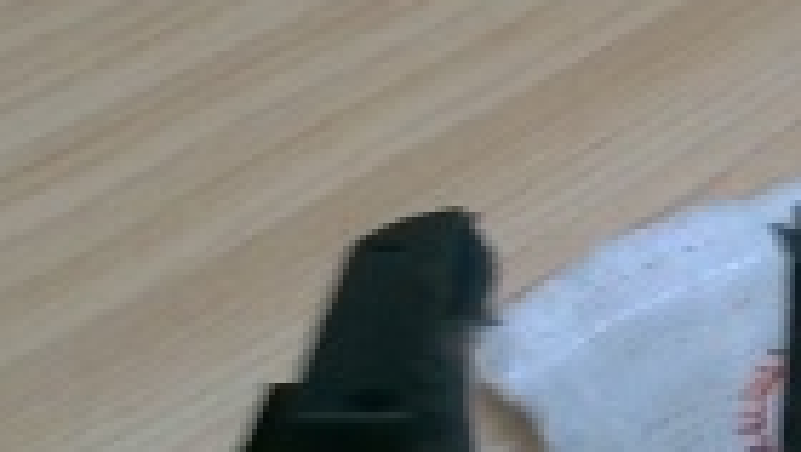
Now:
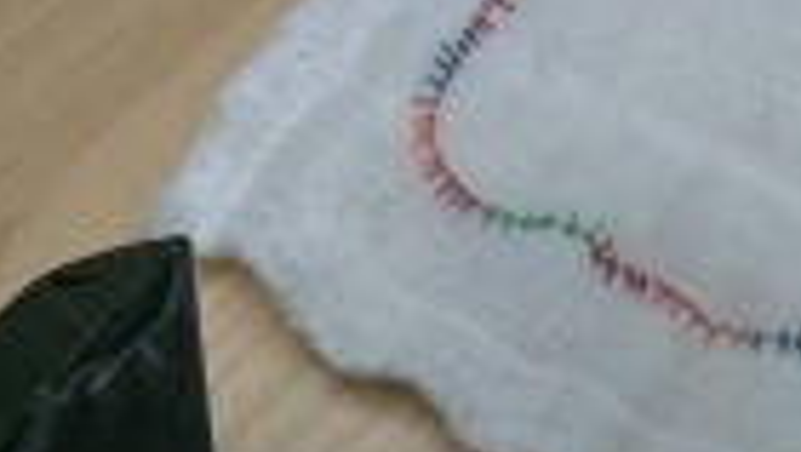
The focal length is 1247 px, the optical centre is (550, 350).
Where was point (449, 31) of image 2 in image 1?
out of view
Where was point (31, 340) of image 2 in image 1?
on the gripper
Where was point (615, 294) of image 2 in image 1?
out of view
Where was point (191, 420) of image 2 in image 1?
on the gripper
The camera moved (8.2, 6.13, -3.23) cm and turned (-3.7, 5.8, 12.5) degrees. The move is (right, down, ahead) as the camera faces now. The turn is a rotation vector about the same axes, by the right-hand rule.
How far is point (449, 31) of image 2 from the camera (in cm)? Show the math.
Match in image 1: out of view, so can't triangulate
Depth ≈ 18.8 cm
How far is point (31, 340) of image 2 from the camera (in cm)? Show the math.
Match in image 1: it moves with the camera, so can't triangulate
Depth ≈ 8.6 cm
